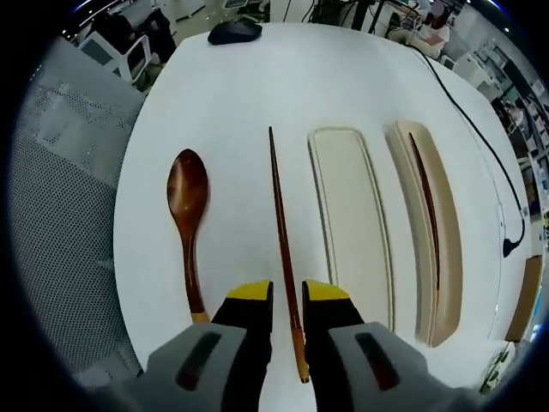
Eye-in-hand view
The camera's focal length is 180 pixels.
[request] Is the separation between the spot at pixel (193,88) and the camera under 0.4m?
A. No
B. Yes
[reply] B. Yes
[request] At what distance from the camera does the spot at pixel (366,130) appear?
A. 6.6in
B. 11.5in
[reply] A. 6.6in
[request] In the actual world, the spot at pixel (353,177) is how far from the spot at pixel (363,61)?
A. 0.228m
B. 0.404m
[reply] A. 0.228m
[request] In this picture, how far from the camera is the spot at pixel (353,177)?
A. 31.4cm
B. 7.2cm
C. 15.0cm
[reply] C. 15.0cm
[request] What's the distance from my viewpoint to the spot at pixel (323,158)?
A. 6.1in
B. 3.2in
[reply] A. 6.1in
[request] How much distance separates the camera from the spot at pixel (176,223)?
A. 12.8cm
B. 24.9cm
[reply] A. 12.8cm
